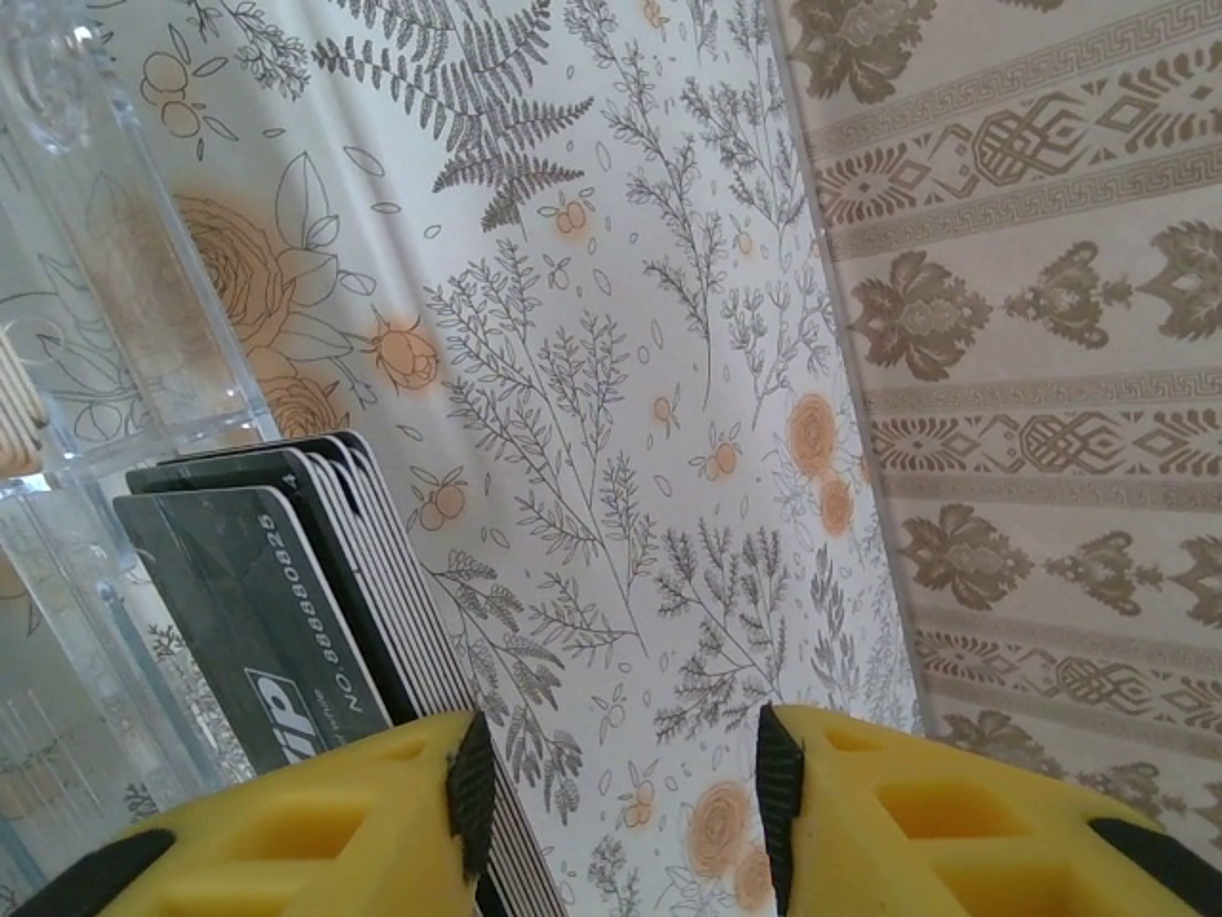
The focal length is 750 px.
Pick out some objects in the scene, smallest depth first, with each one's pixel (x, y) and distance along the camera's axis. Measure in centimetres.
- black plastic card: [291, 472], 8.4 cm
- black plastic card: [237, 574], 9.3 cm

